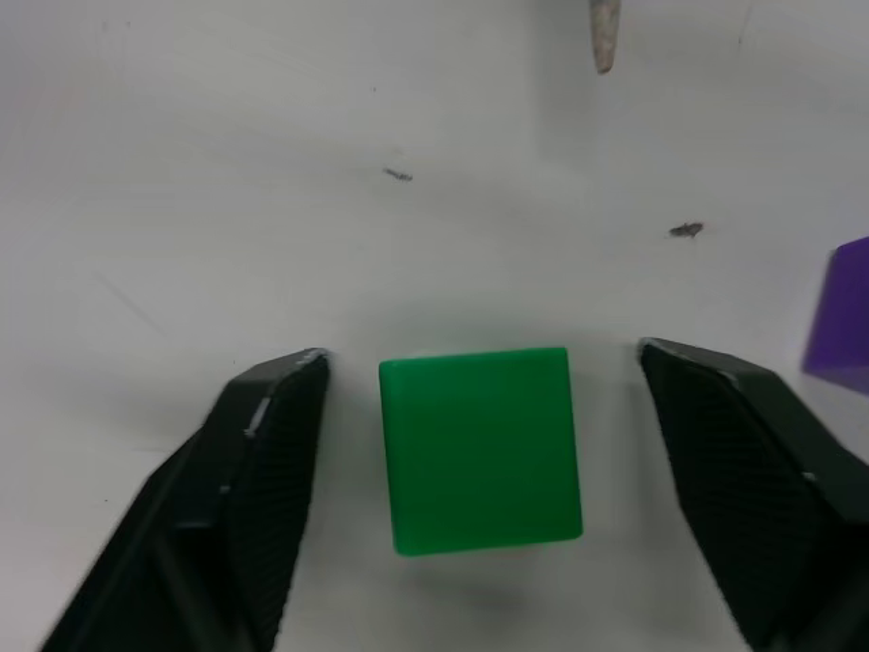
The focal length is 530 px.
5 cm of clearance, enough for the green block seen at 478,424?
Yes.
